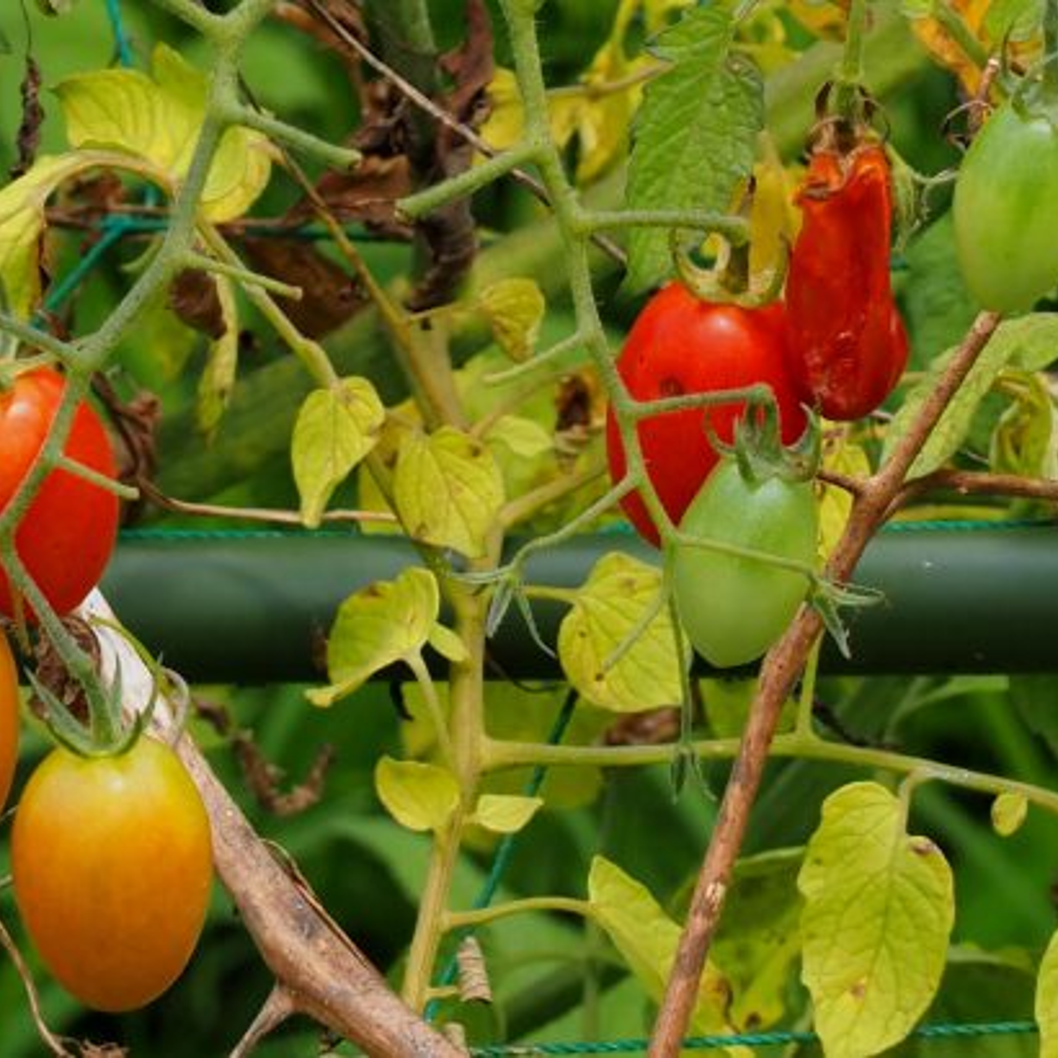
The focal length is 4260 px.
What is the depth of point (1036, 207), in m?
0.591
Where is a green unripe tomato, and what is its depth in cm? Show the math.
Location: (1025, 205)
Edge pixels: (994, 310), (1051, 122)
Size in pixels = sqrt((1051 - 994)^2 + (310 - 122)^2) = 196 px
True size ≈ 2.7 cm
Depth = focal length * true size / size in pixels = 4260 * 2.7 / 196 = 58.7 cm
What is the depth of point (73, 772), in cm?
58.6
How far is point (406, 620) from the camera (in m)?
0.741
